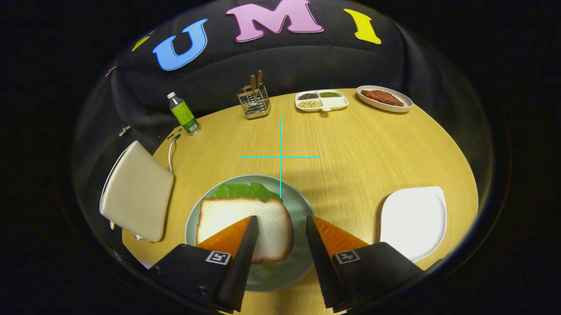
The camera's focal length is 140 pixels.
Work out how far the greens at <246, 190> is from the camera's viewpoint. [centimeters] 19.6
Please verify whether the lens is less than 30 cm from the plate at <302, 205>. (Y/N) Y
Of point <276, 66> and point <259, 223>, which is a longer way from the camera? point <276, 66>
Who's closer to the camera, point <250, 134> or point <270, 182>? point <270, 182>
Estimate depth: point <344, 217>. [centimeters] 17.3
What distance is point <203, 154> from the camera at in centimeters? 34.3
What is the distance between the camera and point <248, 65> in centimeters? 43.6
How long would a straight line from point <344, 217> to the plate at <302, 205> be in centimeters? 6.3
